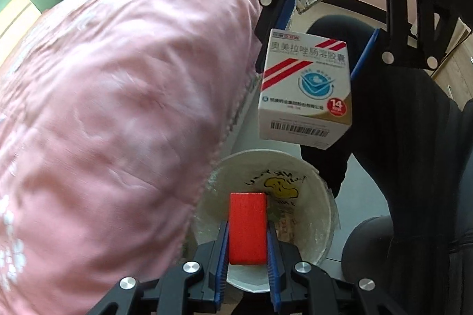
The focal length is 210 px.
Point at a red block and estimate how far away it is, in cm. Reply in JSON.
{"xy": [247, 207], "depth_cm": 11.3}
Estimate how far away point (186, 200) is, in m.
0.223
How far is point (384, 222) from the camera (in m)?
0.440
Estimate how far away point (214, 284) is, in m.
0.071
